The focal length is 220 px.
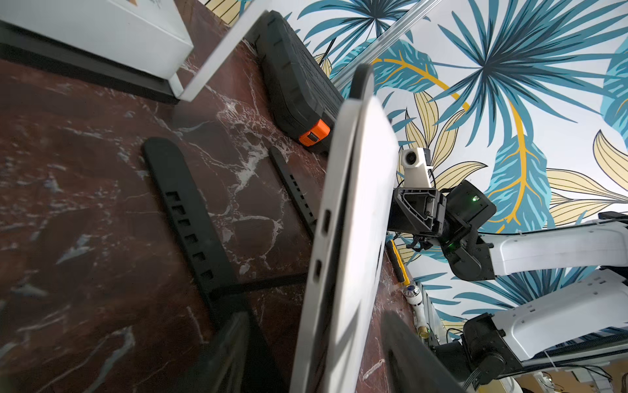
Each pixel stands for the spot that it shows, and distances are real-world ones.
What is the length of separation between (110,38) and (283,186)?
0.206 meters

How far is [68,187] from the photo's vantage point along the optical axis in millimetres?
121

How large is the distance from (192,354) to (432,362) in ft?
0.441

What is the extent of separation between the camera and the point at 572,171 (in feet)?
1.909

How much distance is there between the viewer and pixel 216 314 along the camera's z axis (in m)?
0.149

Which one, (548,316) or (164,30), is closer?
(164,30)

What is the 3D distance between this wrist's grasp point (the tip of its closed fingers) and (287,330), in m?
0.124

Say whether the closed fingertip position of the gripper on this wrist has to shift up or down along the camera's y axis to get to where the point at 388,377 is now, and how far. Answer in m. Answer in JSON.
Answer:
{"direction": "down", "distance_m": 0.018}

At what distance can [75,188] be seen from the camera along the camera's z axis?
0.123 m

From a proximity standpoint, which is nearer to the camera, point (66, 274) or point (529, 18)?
point (66, 274)

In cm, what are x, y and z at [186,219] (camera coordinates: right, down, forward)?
(-9.4, 1.7, 16.3)

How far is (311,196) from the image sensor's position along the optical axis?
36.9 centimetres

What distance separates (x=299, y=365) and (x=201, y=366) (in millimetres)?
31

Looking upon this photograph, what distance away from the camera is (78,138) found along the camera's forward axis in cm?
13.5

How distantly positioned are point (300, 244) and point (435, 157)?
630mm

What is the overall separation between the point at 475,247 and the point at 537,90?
527 millimetres

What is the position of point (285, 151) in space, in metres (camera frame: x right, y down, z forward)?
(-0.047, -0.069, 0.369)

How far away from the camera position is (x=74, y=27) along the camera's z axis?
0.447 ft

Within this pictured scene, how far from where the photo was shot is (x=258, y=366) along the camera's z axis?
157 mm

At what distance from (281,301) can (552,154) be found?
809mm

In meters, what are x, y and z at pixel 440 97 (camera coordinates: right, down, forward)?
(0.405, -0.295, 0.703)

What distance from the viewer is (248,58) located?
1.368 feet

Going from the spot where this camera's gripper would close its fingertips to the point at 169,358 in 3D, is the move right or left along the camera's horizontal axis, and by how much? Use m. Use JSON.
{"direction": "left", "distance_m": 0.081}

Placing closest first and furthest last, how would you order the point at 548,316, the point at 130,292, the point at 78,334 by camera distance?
1. the point at 78,334
2. the point at 130,292
3. the point at 548,316

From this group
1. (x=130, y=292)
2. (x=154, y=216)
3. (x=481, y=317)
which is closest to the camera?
(x=130, y=292)

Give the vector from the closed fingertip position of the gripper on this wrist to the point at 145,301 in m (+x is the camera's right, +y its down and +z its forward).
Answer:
(-0.096, 0.006, 0.030)

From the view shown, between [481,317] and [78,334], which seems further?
[481,317]
